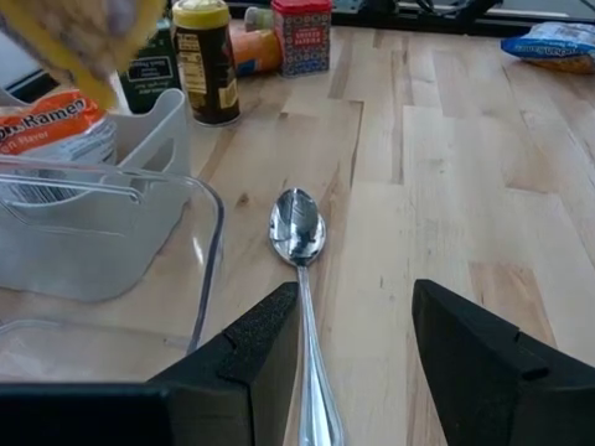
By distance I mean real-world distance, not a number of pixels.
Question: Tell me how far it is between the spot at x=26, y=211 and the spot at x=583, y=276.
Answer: 13.2 inches

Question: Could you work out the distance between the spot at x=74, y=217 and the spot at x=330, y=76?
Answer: 15.1 inches

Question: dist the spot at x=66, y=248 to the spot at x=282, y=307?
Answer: 7.5 inches

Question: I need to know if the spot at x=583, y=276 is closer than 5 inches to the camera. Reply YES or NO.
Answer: NO

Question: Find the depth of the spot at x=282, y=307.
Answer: 3.4 inches

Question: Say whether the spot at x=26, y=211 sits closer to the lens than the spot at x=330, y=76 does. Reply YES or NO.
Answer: YES

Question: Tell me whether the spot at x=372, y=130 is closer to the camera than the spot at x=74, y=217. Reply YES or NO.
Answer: NO

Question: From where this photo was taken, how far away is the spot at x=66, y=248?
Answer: 9.0 inches

